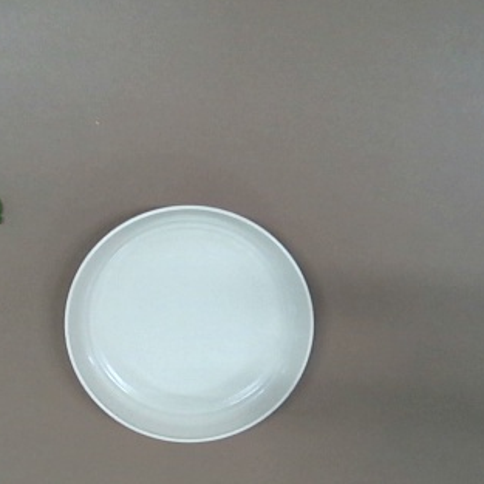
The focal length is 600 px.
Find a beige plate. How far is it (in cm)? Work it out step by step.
Pixel: (189, 325)
Endpoints: (64, 324), (314, 324)
Apparent size = 314 - 64 = 250 px
True size: about 20.1 cm
Depth = focal length * true size / apparent size = 600 * 20.1 / 250 = 48.2 cm
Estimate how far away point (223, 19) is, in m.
0.436
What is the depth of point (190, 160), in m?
0.464
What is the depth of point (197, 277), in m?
0.484
